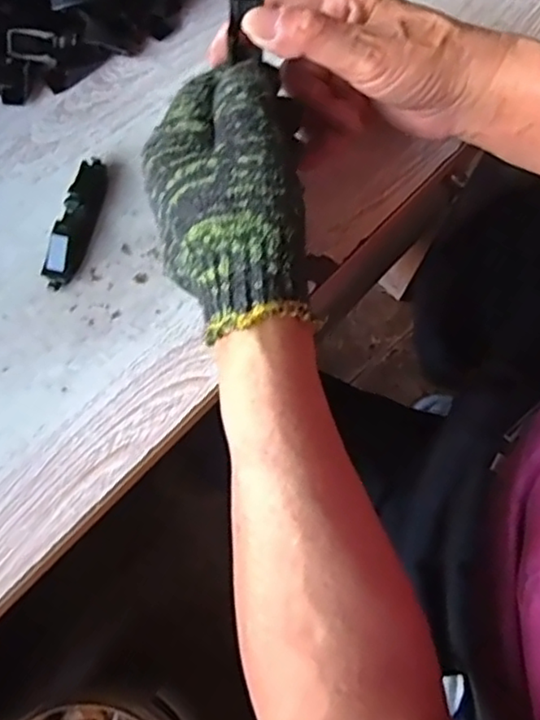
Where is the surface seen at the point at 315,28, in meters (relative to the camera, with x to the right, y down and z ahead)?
(0.022, -0.155, 0.287)

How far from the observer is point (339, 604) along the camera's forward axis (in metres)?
0.300

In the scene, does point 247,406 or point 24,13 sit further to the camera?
point 24,13

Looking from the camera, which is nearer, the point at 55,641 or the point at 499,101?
the point at 499,101

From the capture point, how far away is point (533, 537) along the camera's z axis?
1.151ft

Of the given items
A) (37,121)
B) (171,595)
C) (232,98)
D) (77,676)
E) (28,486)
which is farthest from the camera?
(171,595)

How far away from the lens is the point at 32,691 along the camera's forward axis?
3.601ft

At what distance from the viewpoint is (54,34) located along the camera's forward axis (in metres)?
0.381

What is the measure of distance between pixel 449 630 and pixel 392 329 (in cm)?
74.6

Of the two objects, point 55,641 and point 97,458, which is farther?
point 55,641

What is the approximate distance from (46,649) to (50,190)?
3.224 feet

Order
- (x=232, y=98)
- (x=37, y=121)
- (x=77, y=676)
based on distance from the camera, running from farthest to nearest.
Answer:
(x=77, y=676)
(x=37, y=121)
(x=232, y=98)

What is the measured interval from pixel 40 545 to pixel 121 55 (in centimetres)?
29.7

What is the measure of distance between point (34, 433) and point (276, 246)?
0.175 metres

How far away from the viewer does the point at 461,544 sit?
0.432m

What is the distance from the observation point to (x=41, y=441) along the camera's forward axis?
1.161ft

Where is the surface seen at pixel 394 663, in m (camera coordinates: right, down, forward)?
(0.054, 0.131, 0.307)

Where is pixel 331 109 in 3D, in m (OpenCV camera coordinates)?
(0.034, -0.138, 0.344)

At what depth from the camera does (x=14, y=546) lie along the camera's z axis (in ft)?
1.120

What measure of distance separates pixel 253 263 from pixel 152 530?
1.123 meters

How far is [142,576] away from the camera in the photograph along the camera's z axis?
4.184 feet

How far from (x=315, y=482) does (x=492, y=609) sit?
0.190m

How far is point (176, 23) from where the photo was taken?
1.320 feet
